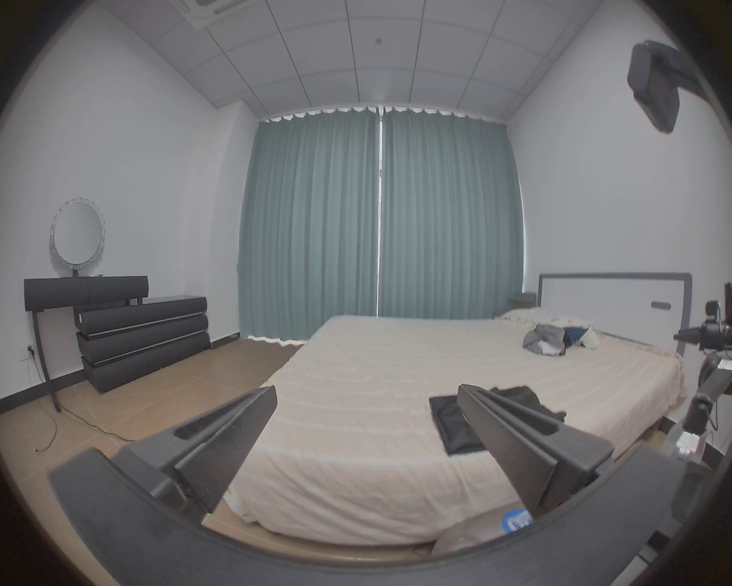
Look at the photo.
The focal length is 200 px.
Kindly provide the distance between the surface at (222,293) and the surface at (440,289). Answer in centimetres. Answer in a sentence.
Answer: From the surface at (222,293) to the surface at (440,289) it is 235.2 cm.
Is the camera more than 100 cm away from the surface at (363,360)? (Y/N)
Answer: N.
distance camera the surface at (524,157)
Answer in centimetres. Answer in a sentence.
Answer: In camera coordinates, the surface at (524,157) has a depth of 157.9 cm.
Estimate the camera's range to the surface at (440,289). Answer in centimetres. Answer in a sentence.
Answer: The surface at (440,289) appears at a camera distance of 198.2 cm.
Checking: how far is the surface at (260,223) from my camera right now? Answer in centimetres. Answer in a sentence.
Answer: Relative to the camera, the surface at (260,223) sits at a depth of 207.4 cm.
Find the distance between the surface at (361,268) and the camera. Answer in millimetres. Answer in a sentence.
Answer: Relative to the camera, the surface at (361,268) sits at a depth of 2023 mm.
